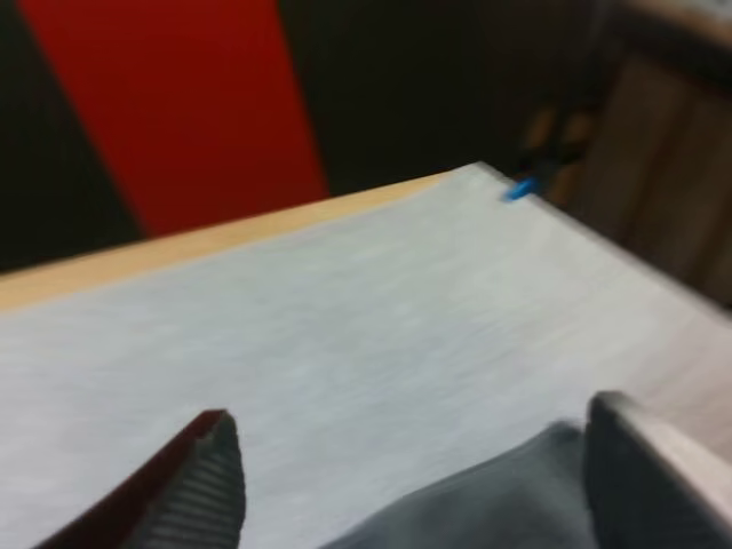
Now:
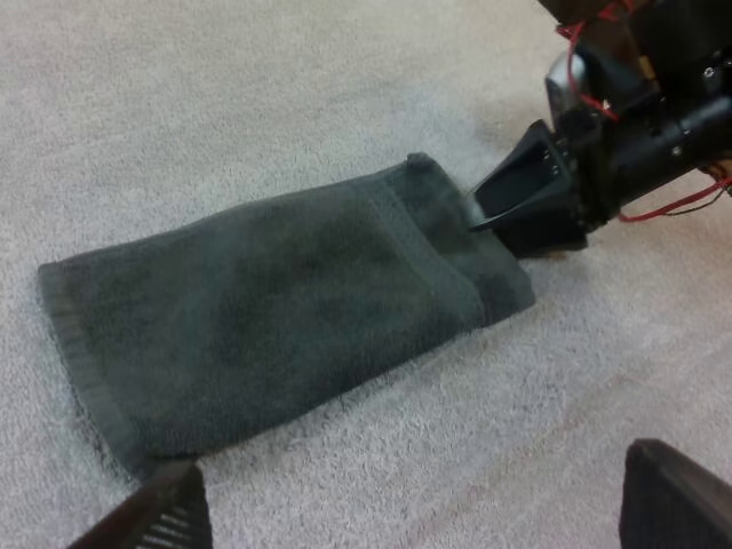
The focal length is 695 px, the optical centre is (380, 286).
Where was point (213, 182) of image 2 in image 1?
[364, 483]
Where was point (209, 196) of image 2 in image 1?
[362, 498]
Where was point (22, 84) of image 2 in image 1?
[182, 402]
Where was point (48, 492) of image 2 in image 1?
out of view
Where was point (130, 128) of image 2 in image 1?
[283, 435]
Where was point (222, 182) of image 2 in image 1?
[373, 482]
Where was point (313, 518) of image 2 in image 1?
out of view
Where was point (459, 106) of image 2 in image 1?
[592, 383]
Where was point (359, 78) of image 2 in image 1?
[489, 364]
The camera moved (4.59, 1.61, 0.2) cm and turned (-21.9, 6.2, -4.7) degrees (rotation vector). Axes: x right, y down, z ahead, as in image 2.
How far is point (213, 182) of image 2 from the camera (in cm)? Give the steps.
Match in image 1: (364, 483)
Lens distortion: small
Without the rotation = (364, 483) rotated by (21.9, -6.2, 4.7) degrees = (284, 208)
Disparity in x = 284 − 213 = 71 px
Pixels from centre = 284 − 380 = -96 px
Depth = (focal length × move right − pixels from centre × move ahead) ÷ disparity = (695 × 4.59 − (-96) × 0.2) ÷ 71 = (3190.05 − (-19.2)) ÷ 71 = 3209.25 ÷ 71 = 45.2 cm
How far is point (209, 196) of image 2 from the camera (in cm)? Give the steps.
Match in image 1: (362, 498)
Lens distortion: small
Without the rotation = (362, 498) rotated by (21.9, -6.2, 4.7) degrees = (282, 221)
Disparity in x = 282 − 209 = 73 px
Pixels from centre = 282 − 380 = -98 px
Depth = (focal length × move right − pixels from centre × move ahead) ÷ disparity = (695 × 4.59 − (-98) × 0.2) ÷ 73 = (3190.05 − (-19.6)) ÷ 73 = 3209.65 ÷ 73 = 44.0 cm
